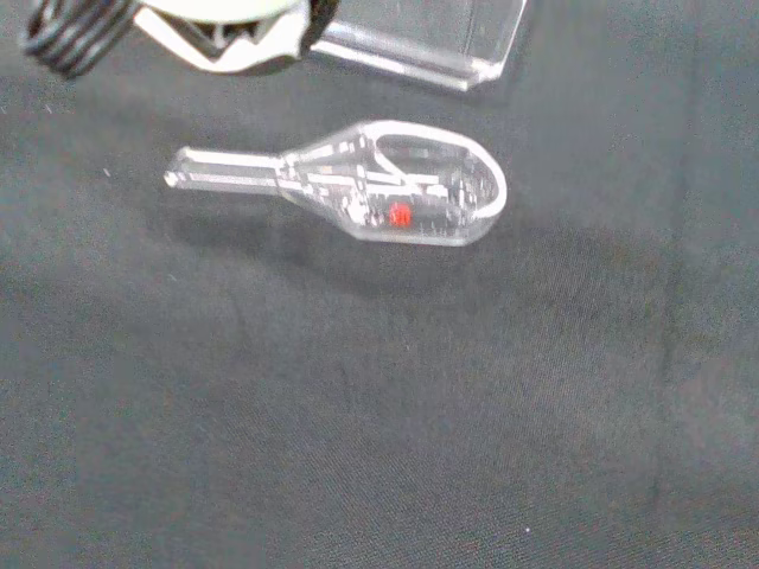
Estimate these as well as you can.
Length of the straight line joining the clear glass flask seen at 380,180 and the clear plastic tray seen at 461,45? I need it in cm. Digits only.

10.5

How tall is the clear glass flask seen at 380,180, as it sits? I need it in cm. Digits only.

2.8

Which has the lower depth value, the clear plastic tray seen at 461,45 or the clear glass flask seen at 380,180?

clear glass flask

